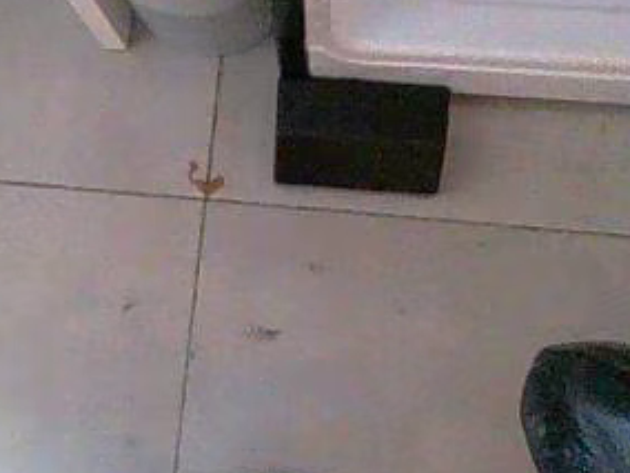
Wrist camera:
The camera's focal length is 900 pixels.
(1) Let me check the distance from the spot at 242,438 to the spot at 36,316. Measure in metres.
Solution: roughly 0.171 metres
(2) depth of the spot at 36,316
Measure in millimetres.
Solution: Roughly 624 millimetres from the viewpoint.
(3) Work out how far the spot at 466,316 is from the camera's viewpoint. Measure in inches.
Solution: Depth: 24.0 inches.
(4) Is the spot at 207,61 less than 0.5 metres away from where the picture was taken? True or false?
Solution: False
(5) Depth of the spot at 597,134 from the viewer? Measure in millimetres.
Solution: I'd estimate 612 millimetres.
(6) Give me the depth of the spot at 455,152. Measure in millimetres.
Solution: Estimated at 614 millimetres.
